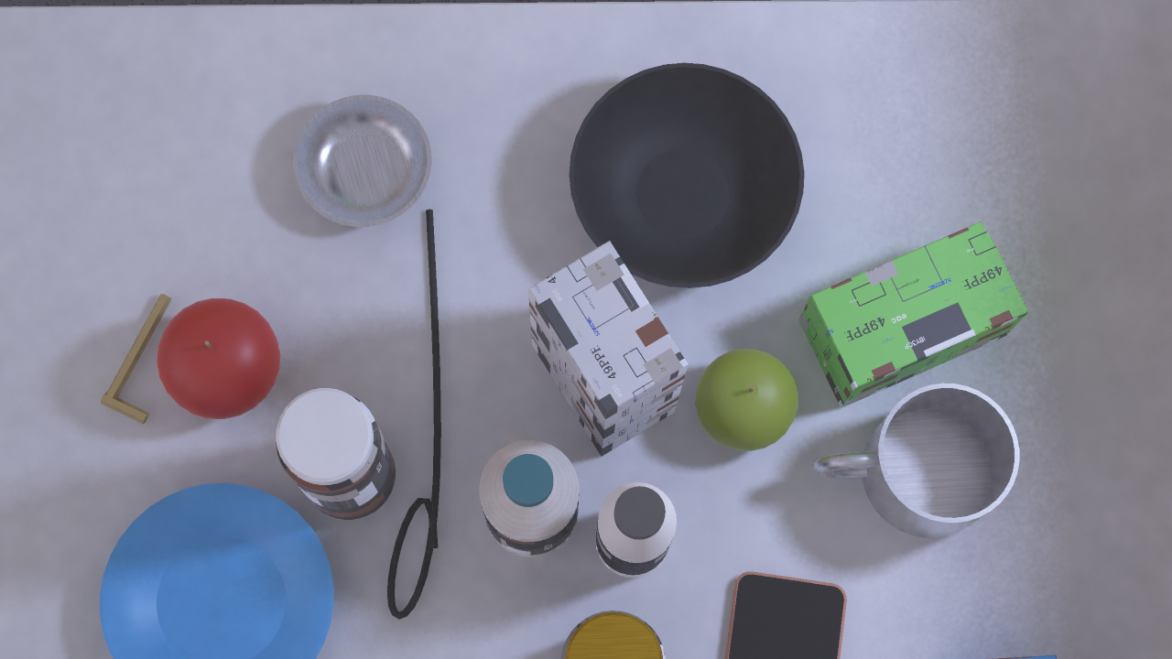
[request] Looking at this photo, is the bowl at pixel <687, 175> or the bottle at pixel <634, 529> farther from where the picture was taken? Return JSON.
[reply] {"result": "bowl"}
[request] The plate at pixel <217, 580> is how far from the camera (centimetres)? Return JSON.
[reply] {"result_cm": 133}
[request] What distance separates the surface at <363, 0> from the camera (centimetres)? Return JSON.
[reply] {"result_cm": 225}
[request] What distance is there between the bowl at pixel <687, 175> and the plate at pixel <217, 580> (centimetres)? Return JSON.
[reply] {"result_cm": 41}
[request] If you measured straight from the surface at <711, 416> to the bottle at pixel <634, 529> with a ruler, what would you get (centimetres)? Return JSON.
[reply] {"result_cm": 13}
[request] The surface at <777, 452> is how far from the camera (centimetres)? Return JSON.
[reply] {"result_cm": 136}
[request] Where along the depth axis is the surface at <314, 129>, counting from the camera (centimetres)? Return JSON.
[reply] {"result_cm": 138}
